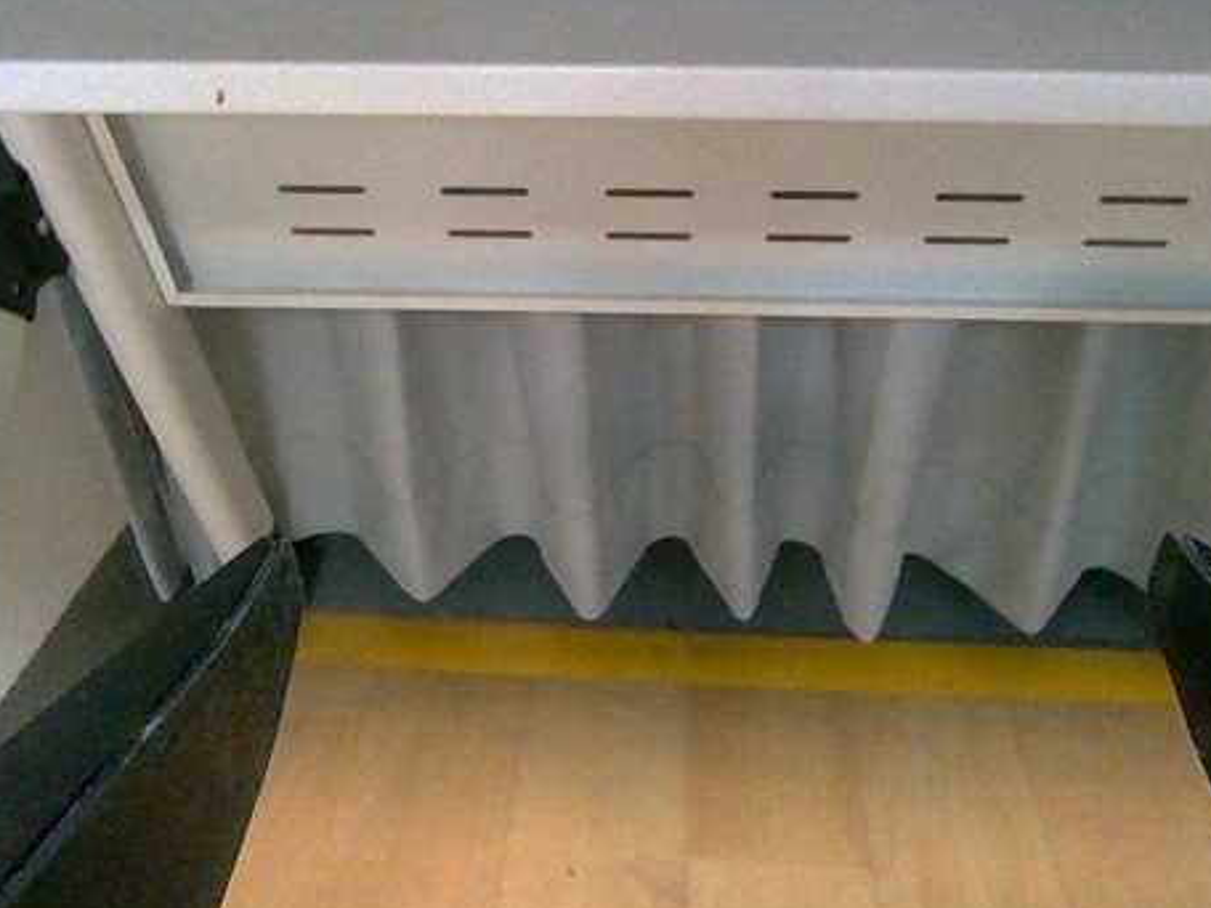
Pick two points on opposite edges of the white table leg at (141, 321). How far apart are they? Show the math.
True size: about 3.9 cm
Endpoints: (105, 340), (172, 307)
Size in the image = sqrt((172 - 105)^2 + (340 - 307)^2) = 75 px
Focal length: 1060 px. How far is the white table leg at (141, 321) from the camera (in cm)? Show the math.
Distance = focal length * true size / size in the image = 1060 * 3.9 / 75 = 55.1 cm
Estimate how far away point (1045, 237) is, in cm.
60.0
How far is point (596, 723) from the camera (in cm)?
74.6
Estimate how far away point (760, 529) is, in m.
0.797
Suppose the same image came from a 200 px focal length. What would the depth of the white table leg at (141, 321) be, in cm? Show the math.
Distance = focal length * true size / size in the image = 200 * 3.9 / 75 = 10.4 cm
